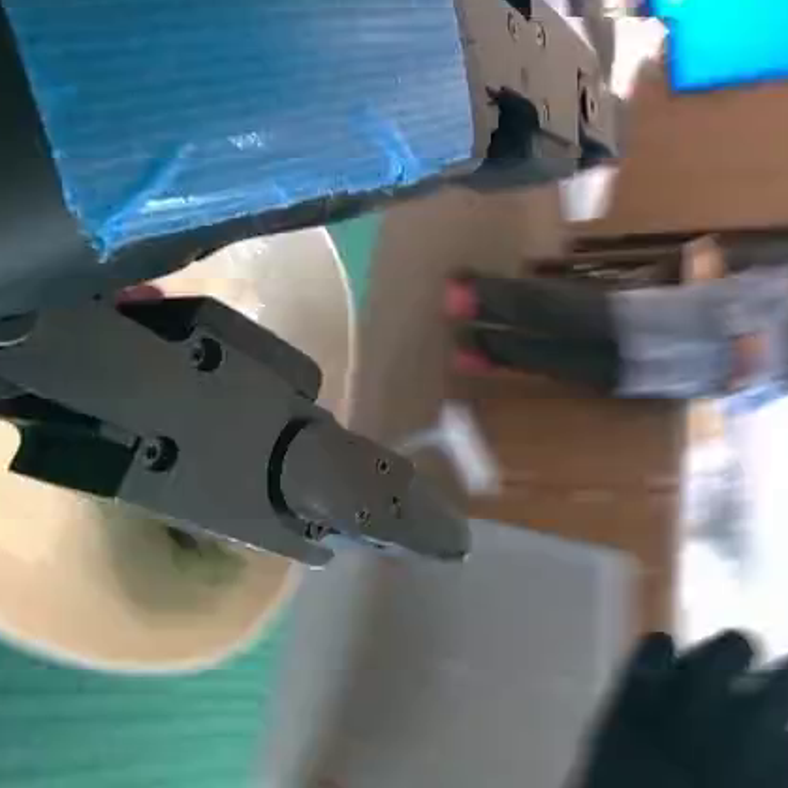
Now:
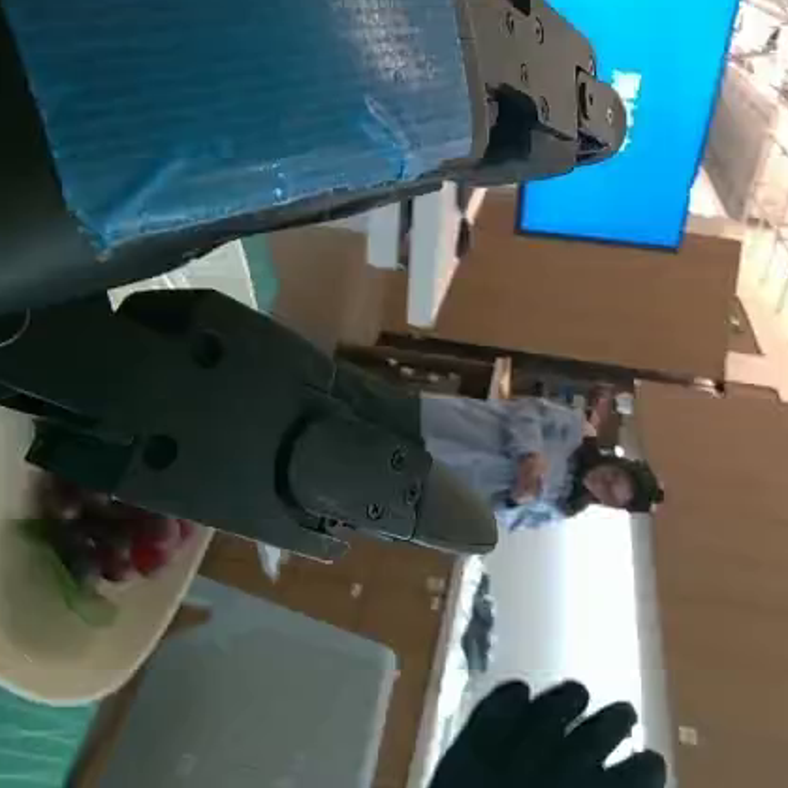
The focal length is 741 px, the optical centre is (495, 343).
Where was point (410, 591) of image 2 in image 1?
[635, 491]
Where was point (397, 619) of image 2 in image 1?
[626, 520]
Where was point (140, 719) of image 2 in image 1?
[385, 640]
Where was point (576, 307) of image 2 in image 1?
[764, 169]
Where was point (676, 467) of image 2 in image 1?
out of view
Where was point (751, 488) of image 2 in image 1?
out of view
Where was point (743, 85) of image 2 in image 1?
out of view
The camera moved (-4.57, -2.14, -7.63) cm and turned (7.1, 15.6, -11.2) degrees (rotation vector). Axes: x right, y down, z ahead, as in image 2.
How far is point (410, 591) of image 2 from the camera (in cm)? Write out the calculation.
Same point in image 1: (635, 491)
Lens distortion: small
Without the rotation = (635, 491) rotated by (-7.1, -15.6, 11.2) degrees = (392, 593)
Disparity in x = 392 - 410 = -18 px
Pixels from centre = 392 - 495 = -103 px
Depth = (focal length × move right - pixels from centre × move ahead) / disparity = (741 × (-4.57) - (-103) × (-7.63)) / (-18) = (-3386.37 - 785.89) / (-18) = -4172.26 / (-18) = 231.8 cm
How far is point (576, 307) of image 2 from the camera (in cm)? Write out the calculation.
Same point in image 1: (764, 169)
Lens distortion: small
Without the rotation = (764, 169) rotated by (-7.1, -15.6, 11.2) degrees = (567, 303)
Disparity in x = 567 - 576 = -9 px, too small to triangulate
Depth by eye ≈ 397.5 cm
